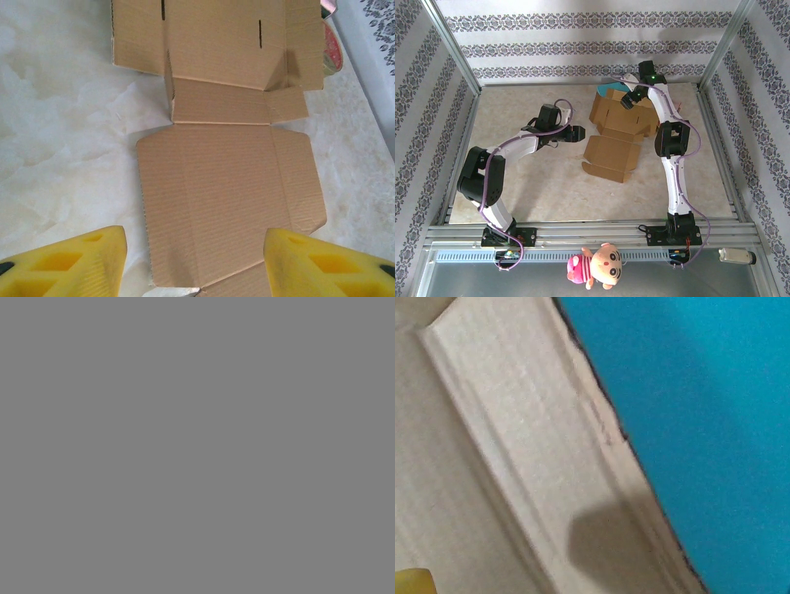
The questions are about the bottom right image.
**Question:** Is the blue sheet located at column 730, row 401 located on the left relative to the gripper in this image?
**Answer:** no

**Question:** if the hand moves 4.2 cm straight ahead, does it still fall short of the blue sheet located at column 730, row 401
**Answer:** yes

